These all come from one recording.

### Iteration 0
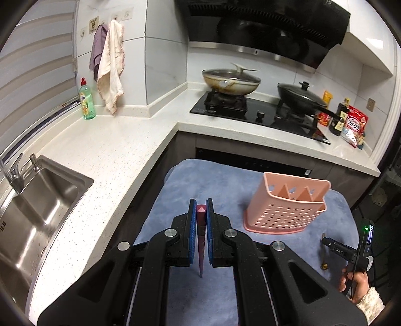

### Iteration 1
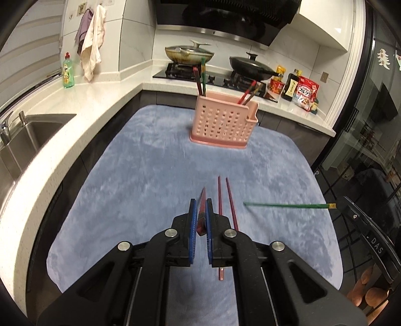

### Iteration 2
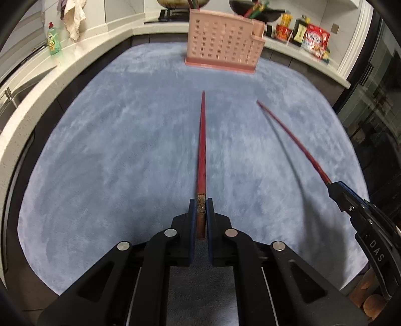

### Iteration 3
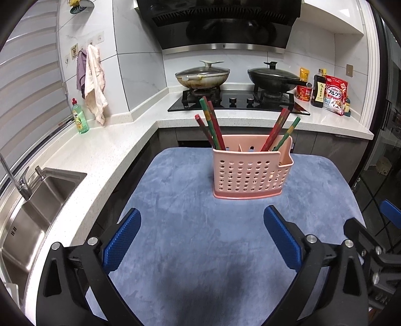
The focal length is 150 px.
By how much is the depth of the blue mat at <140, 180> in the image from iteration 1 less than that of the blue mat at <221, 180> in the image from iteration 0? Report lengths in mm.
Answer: 134
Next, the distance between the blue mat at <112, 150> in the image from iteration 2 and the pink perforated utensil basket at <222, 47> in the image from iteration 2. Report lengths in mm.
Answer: 312
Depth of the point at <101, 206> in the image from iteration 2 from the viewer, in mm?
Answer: 138
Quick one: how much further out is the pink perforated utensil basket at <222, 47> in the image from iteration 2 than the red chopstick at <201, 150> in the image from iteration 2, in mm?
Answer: 105
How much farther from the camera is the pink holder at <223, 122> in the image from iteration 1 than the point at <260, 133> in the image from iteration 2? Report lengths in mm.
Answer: 191
